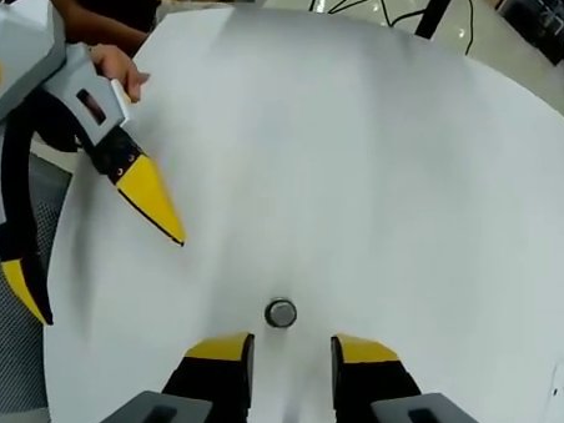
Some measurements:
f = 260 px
### How much distance separates the camera from the spot at pixel (351,28)?
Somewhere near 27.9 centimetres.

### How much distance separates the camera from the spot at pixel (333,276)?
Somewhere near 18.1 centimetres.

### How much distance separates the camera from the spot at pixel (411,328)?
Somewhere near 16.8 centimetres.

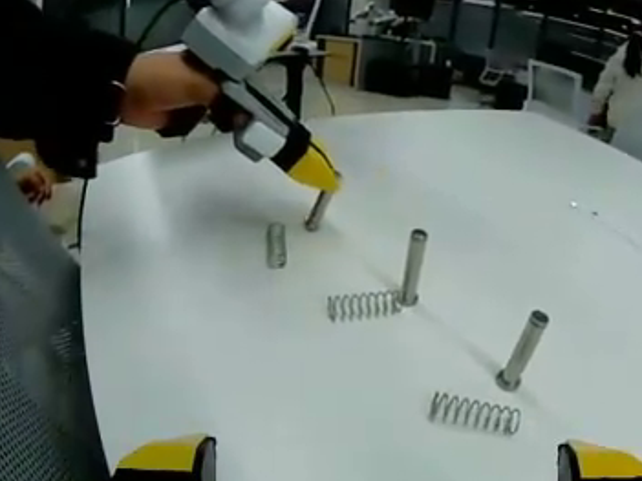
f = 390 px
### How much distance separates the camera from the spot at pixel (609,169)?
Somewhere near 64.8 centimetres.

### How much distance separates the camera from the spot at pixel (375,160)?
Somewhere near 54.2 centimetres.

### How much distance separates the camera from the spot at pixel (381,0)?
Somewhere near 519.8 centimetres.

